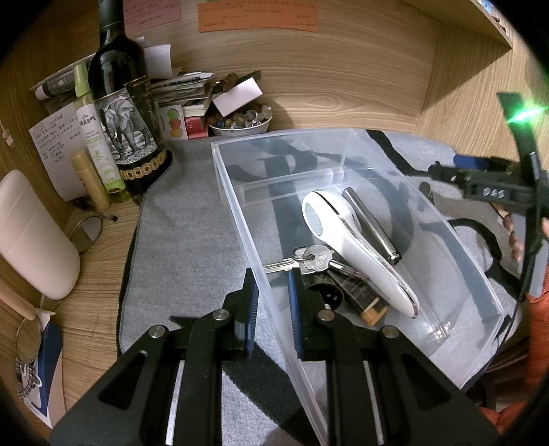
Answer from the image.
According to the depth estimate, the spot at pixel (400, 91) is 36.1 centimeters from the camera.
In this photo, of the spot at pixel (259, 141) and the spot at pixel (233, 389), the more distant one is the spot at pixel (259, 141).
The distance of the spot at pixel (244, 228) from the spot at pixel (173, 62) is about 35.0 centimeters.
